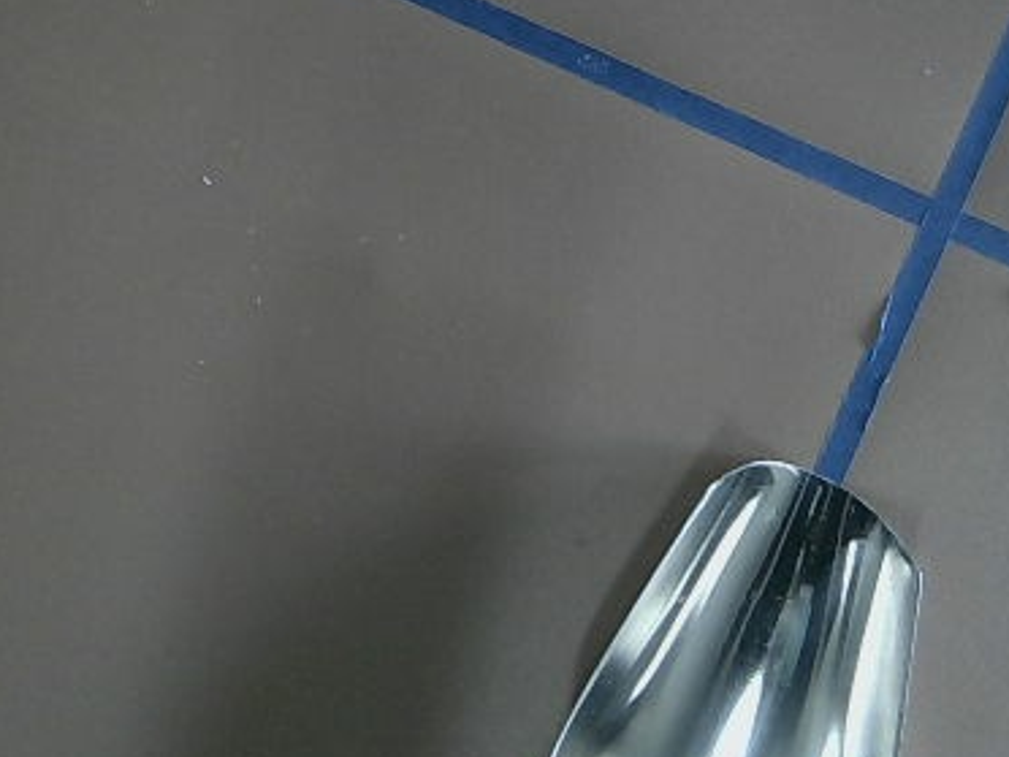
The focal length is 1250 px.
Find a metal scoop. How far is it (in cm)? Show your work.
Location: (725, 752)
Edge pixels: (600, 662), (900, 710)
Apparent span = √((900 − 600)² + (710 − 662)²) = 304 px
Physical span ≈ 9.2 cm
Distance = focal length × physical span ÷ apparent span = 1250 × 9.2 ÷ 304 = 37.8 cm
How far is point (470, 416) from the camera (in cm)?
39.2
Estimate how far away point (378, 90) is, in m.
0.396
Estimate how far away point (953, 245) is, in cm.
39.9
